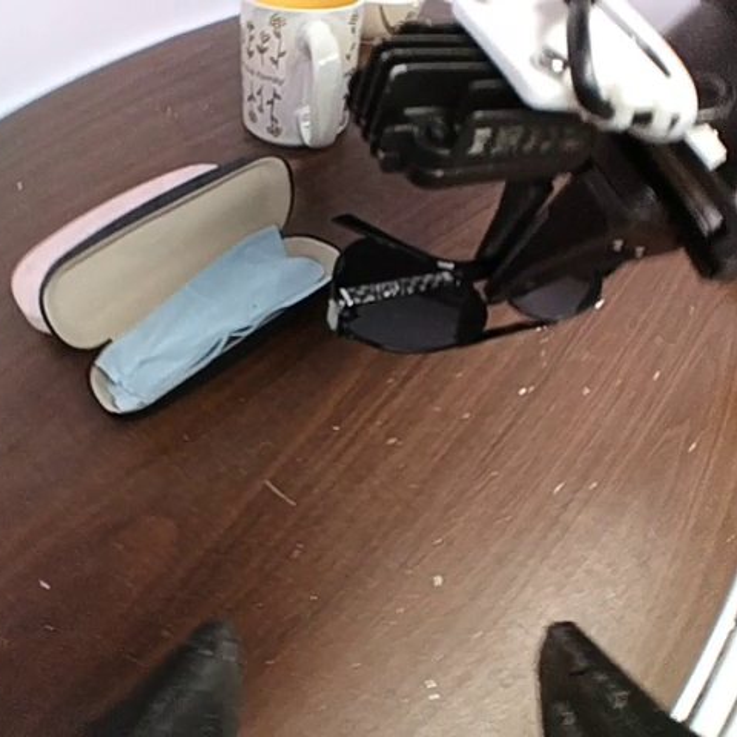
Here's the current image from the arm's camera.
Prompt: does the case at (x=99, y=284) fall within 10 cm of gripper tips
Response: No.

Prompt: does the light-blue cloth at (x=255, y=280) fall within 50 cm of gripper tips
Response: Yes.

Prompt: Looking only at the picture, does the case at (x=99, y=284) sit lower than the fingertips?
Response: No.

